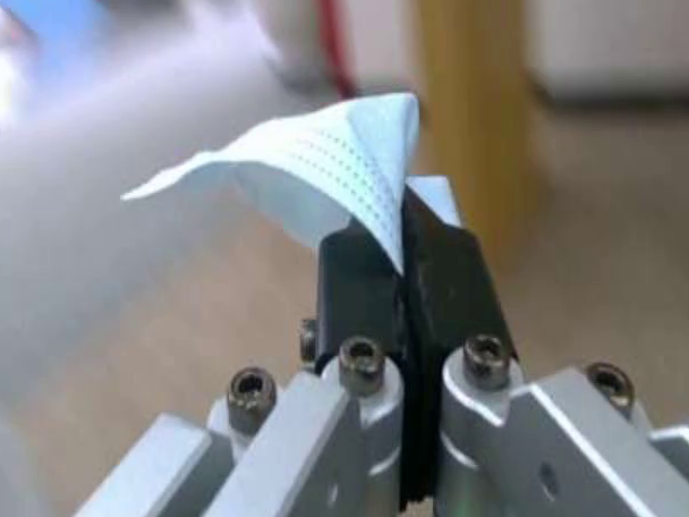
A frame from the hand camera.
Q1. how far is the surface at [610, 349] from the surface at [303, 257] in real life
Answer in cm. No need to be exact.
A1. 54

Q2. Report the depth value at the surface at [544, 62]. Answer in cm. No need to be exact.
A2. 117

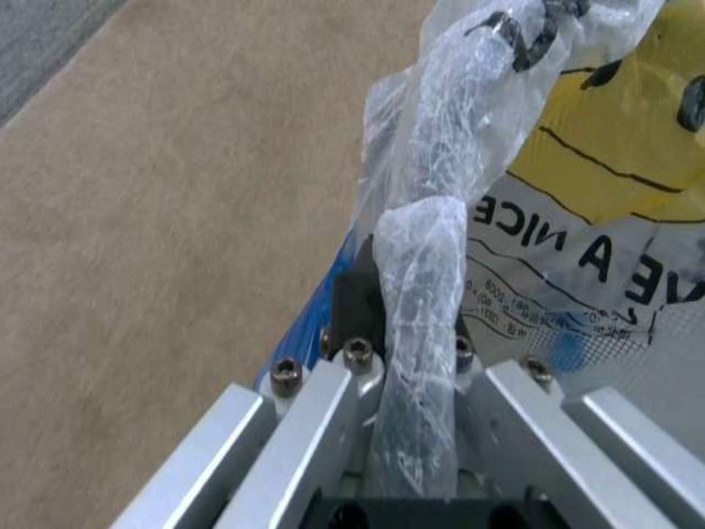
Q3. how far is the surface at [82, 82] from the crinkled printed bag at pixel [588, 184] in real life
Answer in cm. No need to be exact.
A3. 59

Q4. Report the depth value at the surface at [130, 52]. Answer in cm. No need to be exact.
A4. 50

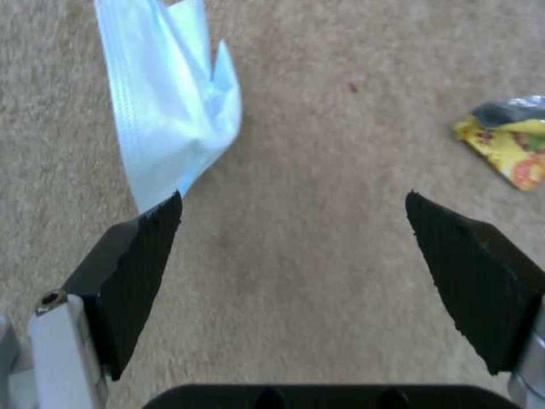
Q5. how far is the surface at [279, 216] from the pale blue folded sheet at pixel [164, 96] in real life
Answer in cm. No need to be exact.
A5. 10

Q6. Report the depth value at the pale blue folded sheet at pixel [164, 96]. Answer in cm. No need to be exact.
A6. 14

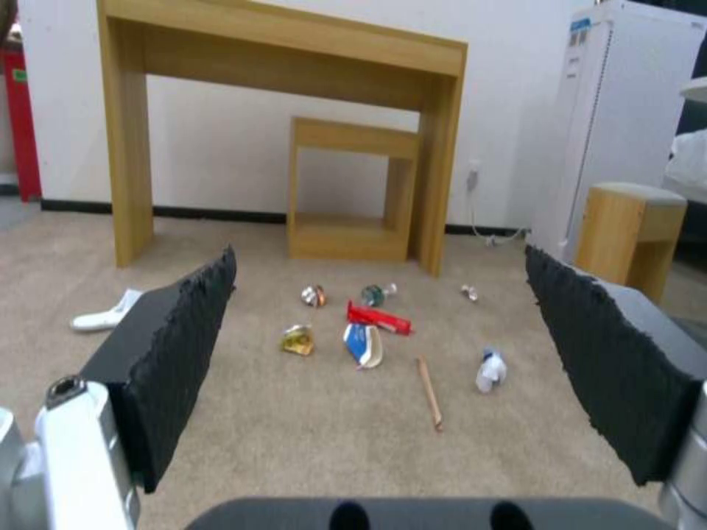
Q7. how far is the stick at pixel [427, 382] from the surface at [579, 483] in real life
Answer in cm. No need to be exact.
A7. 36

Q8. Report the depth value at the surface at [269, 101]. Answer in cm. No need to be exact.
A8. 189

